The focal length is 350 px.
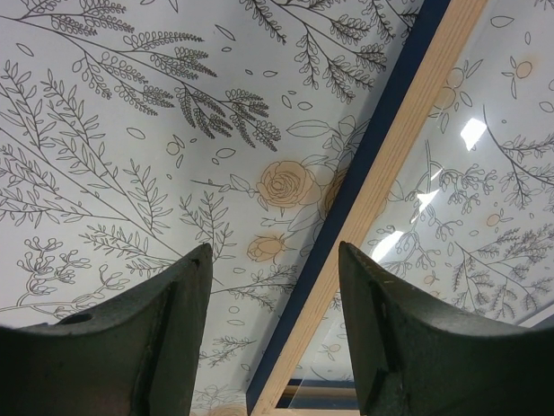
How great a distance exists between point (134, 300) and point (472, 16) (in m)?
0.156

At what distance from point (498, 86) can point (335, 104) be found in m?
0.085

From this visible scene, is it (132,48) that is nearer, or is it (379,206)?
(132,48)

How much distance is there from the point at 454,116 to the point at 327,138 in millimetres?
67

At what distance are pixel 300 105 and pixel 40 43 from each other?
10.3 centimetres

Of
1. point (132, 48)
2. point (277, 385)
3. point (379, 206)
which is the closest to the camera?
point (132, 48)

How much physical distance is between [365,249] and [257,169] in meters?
0.085

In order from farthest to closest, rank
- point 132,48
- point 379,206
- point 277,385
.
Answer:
point 277,385 → point 379,206 → point 132,48

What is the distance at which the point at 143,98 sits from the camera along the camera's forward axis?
14.5cm

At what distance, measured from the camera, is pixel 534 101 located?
0.180 m

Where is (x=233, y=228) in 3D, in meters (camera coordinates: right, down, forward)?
(-0.023, 0.011, 0.185)

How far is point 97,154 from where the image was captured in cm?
15.3

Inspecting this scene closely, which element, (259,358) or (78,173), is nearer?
(78,173)

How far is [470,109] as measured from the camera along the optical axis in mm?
175

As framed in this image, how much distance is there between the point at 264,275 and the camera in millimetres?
204

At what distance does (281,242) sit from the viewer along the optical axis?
0.195 meters

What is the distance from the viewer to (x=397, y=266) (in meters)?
0.221

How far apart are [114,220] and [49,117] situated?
0.174 ft

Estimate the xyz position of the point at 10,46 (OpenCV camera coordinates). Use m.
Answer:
(-0.098, -0.059, 0.128)

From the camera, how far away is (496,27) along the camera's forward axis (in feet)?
0.515

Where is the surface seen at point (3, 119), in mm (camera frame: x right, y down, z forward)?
(-109, -35, 139)

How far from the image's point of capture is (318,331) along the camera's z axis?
0.779 ft

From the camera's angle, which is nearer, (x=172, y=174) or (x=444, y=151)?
(x=172, y=174)
